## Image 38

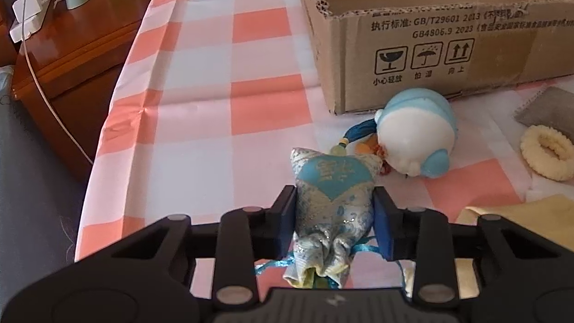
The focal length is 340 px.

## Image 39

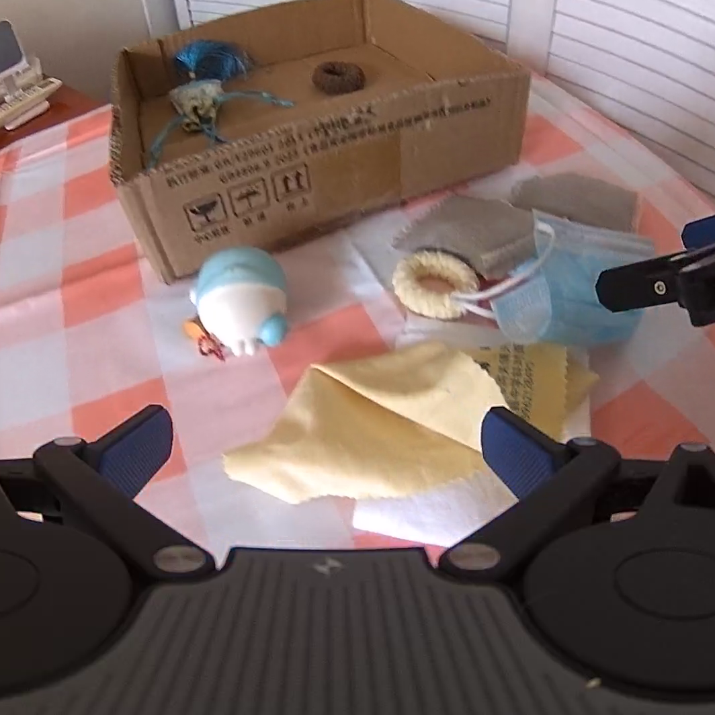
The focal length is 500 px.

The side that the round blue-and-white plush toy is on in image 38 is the right.
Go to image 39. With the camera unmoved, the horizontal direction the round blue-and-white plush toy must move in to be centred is right.
